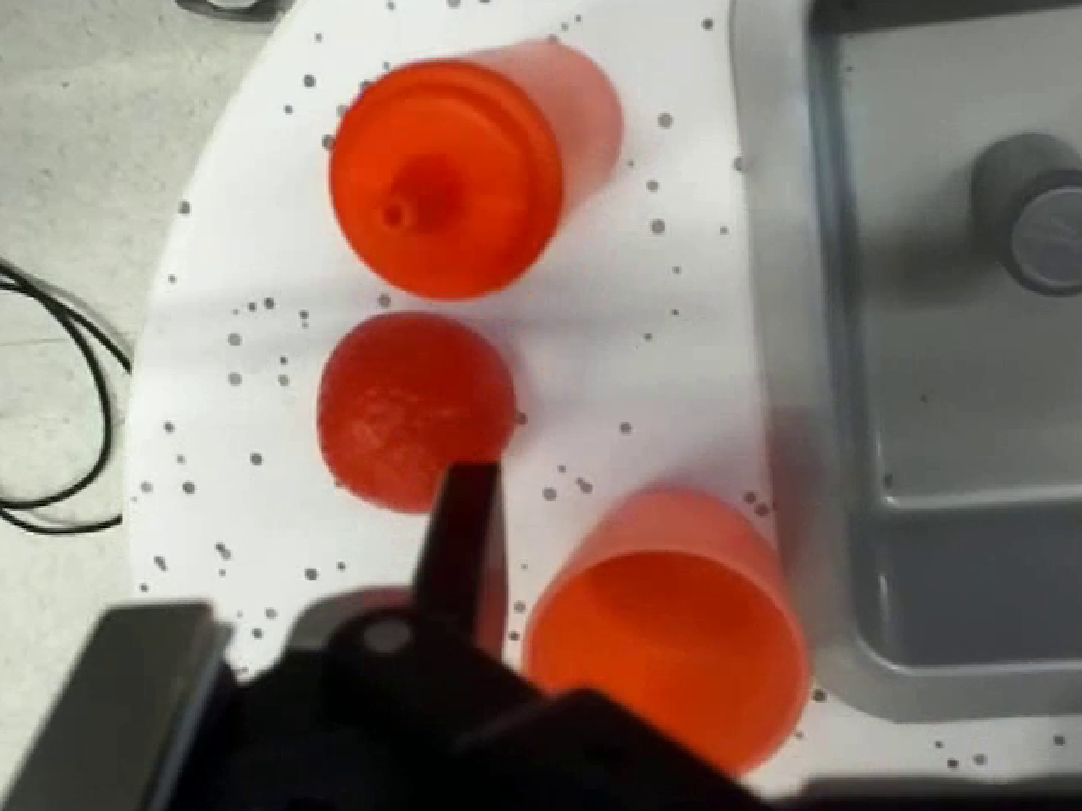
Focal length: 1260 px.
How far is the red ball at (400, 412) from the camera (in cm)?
26.6
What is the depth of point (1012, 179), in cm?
29.6
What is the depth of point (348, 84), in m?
0.269
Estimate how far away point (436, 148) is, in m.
0.187
